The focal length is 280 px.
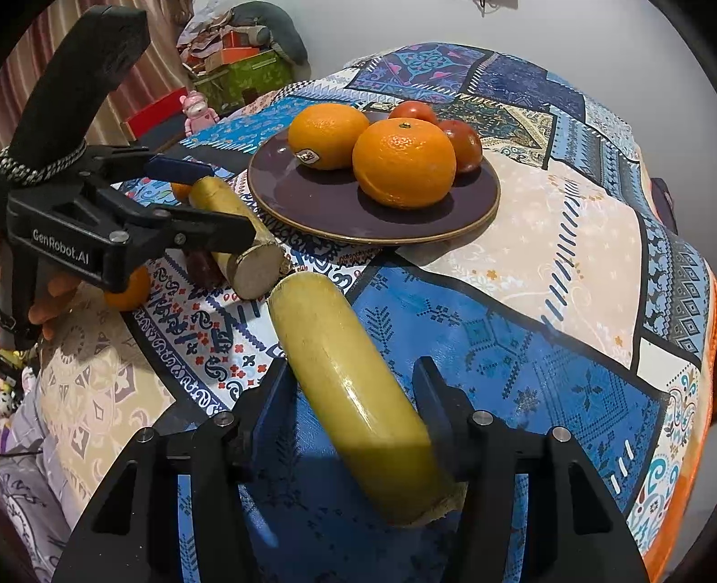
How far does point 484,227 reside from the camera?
0.167 meters

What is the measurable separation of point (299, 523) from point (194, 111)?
1.109 m

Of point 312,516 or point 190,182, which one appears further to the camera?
point 190,182

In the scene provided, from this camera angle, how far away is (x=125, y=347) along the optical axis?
120 millimetres

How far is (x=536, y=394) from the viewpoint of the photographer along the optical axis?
0.108m

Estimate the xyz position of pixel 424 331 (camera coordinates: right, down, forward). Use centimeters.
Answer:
(3.2, 1.9, 13.3)

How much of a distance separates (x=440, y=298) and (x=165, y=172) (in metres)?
0.201

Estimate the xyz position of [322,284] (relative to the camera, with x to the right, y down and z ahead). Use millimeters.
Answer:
(-15, -3, 117)

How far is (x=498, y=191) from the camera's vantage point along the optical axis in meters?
0.176

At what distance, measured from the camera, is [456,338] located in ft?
0.422

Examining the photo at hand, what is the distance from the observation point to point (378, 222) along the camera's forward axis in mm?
173

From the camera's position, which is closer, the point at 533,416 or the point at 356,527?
the point at 356,527

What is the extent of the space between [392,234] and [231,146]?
237mm

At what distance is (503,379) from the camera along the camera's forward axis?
0.115 m

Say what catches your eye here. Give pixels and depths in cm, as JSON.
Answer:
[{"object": "patchwork cloth", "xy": [562, 251], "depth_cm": 14.4}, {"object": "pink toy", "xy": [198, 110], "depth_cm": 71.5}, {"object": "dark purple plate", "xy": [313, 210], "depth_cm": 17.6}]

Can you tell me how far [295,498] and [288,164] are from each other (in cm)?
22.7

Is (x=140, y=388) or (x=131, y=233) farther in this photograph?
(x=140, y=388)

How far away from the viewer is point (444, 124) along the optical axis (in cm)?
18.4
